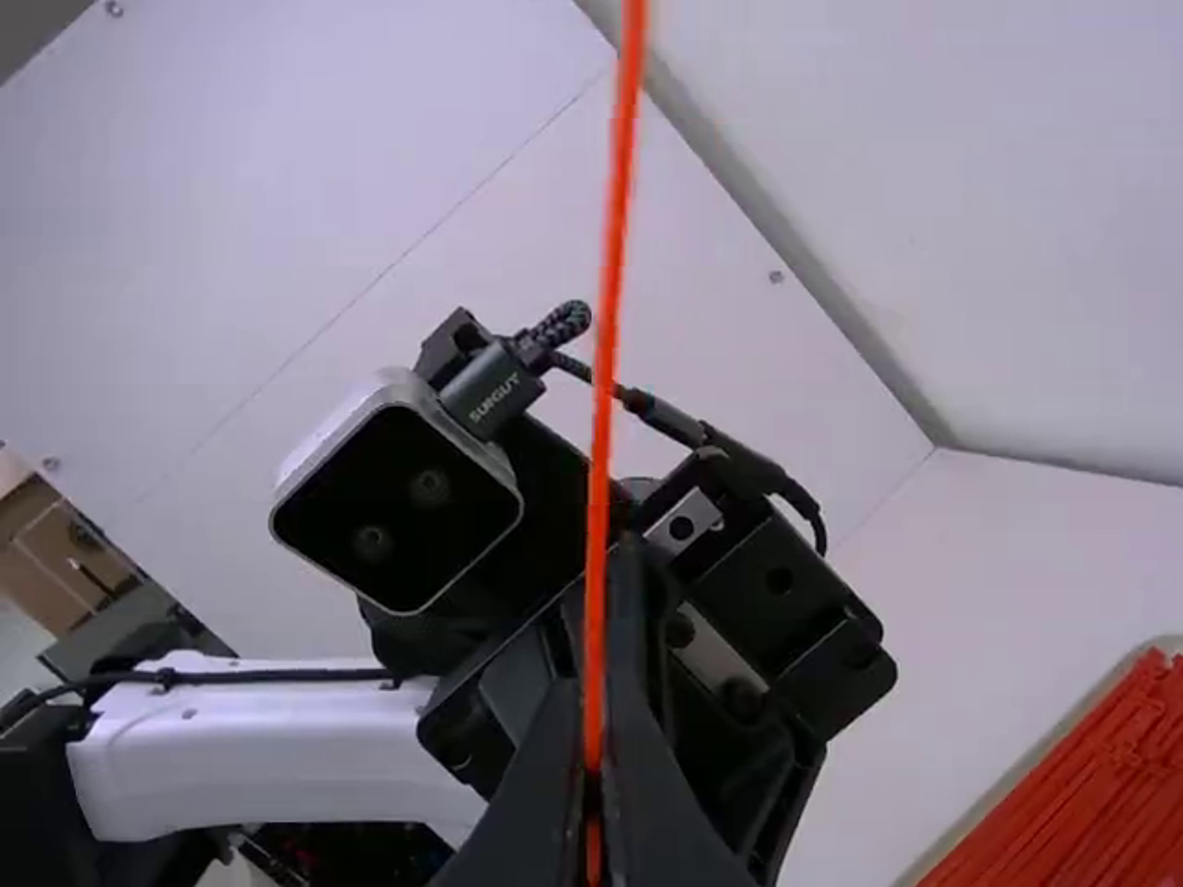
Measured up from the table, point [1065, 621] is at 0 millimetres.
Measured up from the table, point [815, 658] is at 350 millimetres.
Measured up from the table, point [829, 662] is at 347 millimetres.
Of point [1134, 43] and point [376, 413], point [376, 413] is higher.
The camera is 446 millimetres above the table.
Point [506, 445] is 430 millimetres above the table.
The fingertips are 403 millimetres off the table.
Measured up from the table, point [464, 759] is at 383 millimetres.
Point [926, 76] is 391 millimetres above the table.
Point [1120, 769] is 0 millimetres above the table.
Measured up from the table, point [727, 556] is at 377 millimetres.
